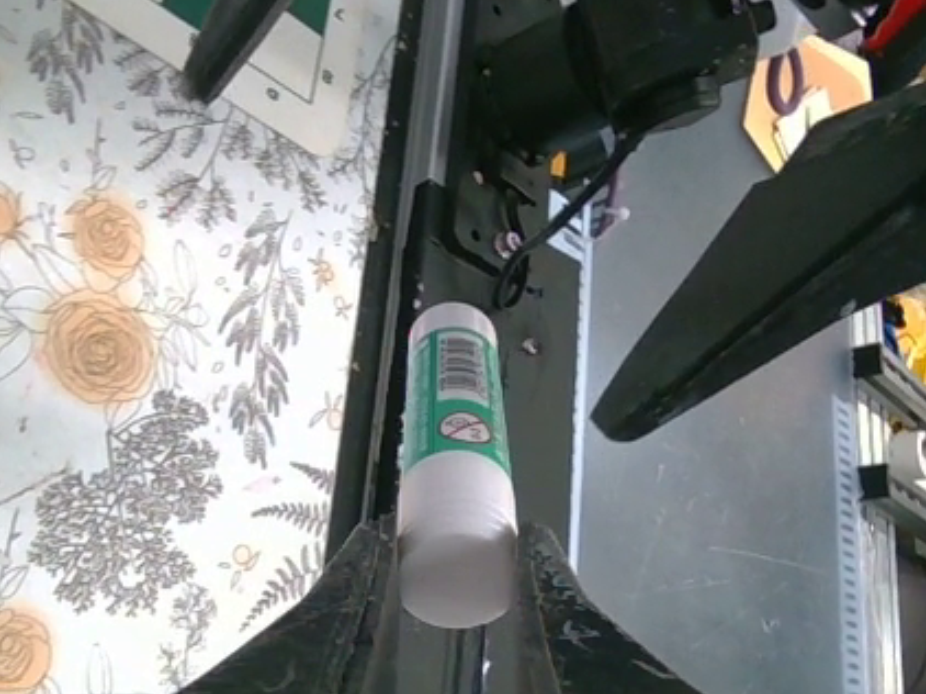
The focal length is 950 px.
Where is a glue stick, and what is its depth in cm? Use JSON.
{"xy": [455, 532], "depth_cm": 14.0}
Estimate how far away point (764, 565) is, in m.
0.649
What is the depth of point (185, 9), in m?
0.375
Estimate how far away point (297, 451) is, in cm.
38.0
